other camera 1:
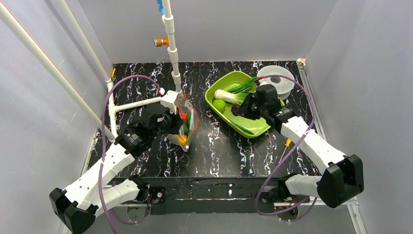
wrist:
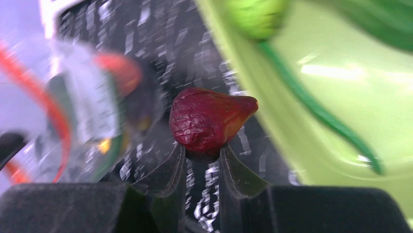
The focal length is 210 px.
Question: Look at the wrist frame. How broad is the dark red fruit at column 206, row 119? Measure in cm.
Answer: 4.6 cm.

